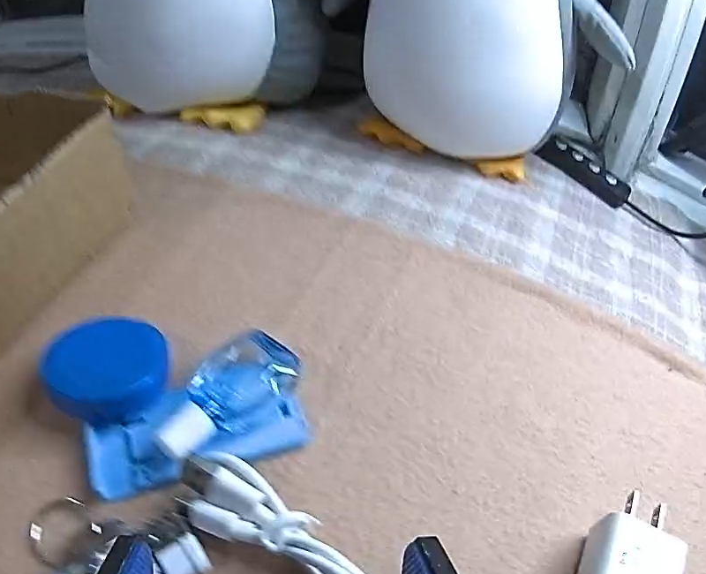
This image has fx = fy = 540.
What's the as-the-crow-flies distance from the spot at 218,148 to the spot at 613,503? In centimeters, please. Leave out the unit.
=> 28.1
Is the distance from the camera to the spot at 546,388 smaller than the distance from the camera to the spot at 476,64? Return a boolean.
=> true
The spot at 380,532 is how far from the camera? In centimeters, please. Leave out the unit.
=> 16.3
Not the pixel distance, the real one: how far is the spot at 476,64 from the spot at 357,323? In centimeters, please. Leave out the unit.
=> 15.7
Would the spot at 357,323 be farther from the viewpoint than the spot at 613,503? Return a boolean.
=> true
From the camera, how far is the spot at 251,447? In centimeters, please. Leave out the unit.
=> 17.5
